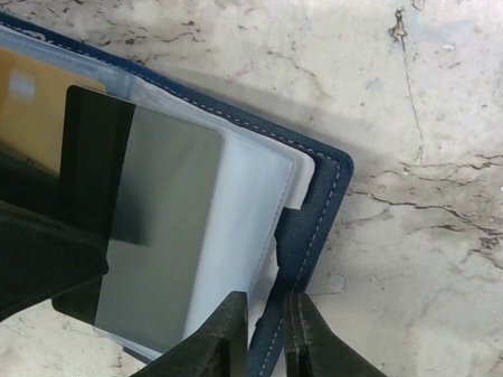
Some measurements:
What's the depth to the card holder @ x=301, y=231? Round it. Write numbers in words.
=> fifteen centimetres
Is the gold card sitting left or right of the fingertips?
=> left
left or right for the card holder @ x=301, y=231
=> right
